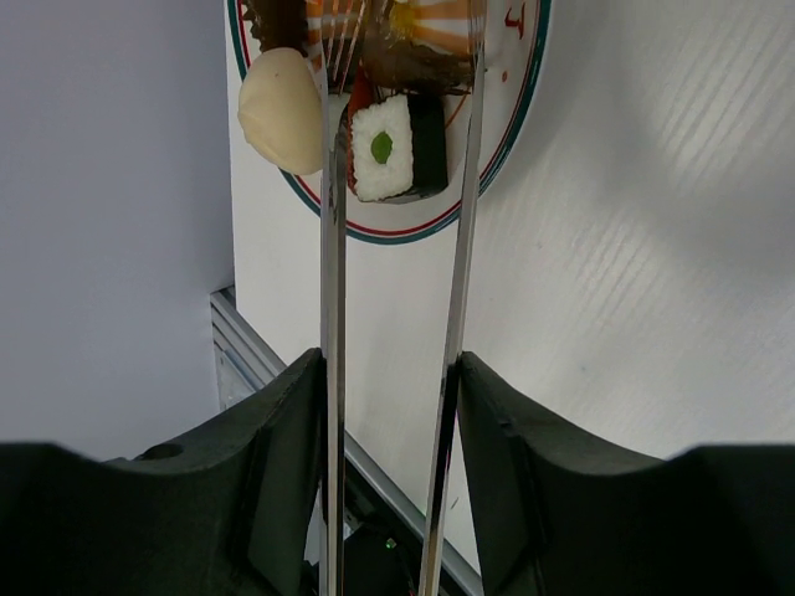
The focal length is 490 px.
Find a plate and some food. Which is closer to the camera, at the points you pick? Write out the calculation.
Plate: at (517, 27), depth ≈ 16.4 cm
Food: at (280, 111), depth ≈ 21.9 cm
Compare the depths: 16.4 < 21.9
Closer: plate
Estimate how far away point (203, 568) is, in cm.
6.2
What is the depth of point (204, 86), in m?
0.386
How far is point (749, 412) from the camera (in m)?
0.166
